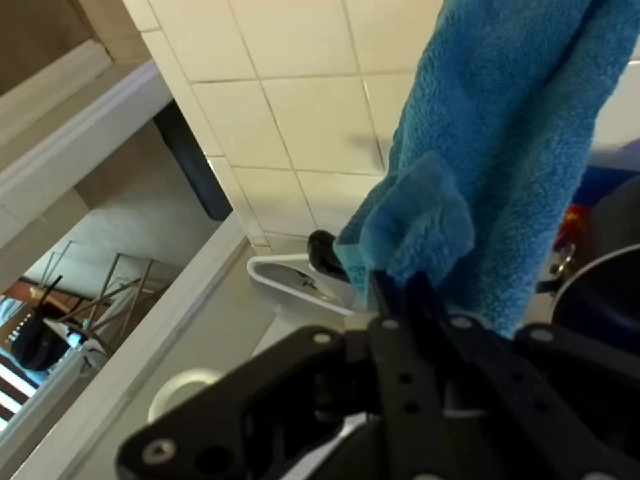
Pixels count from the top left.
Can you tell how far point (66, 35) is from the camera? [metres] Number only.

2.223

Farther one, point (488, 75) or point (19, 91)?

point (19, 91)

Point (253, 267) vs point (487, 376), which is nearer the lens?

point (487, 376)

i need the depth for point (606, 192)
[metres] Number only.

0.379

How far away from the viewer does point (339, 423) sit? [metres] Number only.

0.128

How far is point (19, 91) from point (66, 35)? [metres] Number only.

0.564

